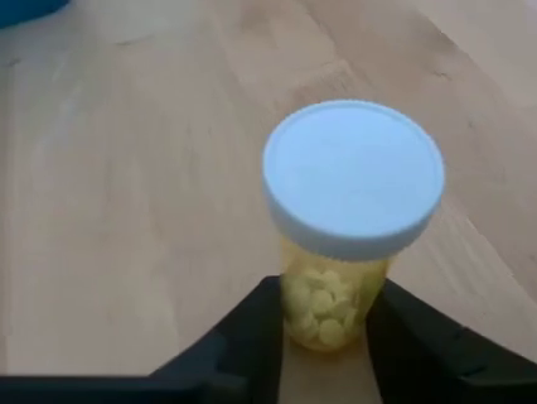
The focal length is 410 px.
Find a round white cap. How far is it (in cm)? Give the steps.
Position in the image: (353, 171)
Edges: (264, 180), (444, 180)
Size in the image = 444 - 264 = 180 px
Physical size ≈ 2.5 cm
Distance = focal length × physical size / size in the image = 410 × 2.5 / 180 = 5.7 cm
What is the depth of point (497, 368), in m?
0.06
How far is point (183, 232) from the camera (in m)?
0.13
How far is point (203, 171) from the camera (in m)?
0.14
